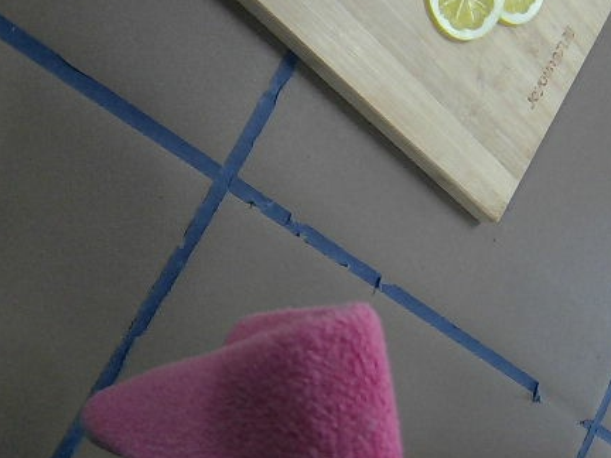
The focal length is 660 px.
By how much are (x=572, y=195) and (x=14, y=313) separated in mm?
407

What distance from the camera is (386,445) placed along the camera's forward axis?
14.6 cm

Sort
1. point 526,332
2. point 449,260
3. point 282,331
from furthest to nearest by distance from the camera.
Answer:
point 526,332
point 449,260
point 282,331

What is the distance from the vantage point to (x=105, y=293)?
35.5cm

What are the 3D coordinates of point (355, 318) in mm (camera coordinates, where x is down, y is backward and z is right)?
(22, -159, 12)

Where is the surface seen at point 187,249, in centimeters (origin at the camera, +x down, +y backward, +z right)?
(1.2, -37.4, -6.6)

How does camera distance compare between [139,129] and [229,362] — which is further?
[139,129]

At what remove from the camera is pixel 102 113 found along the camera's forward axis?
351mm

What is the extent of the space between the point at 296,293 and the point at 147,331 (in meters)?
0.093

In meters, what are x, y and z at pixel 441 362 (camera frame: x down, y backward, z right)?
(0.096, -0.465, 0.098)

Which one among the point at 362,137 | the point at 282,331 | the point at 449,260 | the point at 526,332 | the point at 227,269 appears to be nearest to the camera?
the point at 282,331

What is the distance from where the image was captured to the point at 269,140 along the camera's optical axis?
0.394 m

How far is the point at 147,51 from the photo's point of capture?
36.0 cm

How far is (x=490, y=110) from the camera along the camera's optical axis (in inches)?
17.86

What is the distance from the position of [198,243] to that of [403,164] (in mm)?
150

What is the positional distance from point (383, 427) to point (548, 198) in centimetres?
40.1

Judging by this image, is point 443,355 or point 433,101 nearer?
point 433,101

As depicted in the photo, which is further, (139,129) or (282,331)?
(139,129)

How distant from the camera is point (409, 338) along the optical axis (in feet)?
1.476

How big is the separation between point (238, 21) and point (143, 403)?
253 millimetres

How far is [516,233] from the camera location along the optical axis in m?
0.491

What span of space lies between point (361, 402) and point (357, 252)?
0.923 feet

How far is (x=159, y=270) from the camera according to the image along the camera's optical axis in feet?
1.206
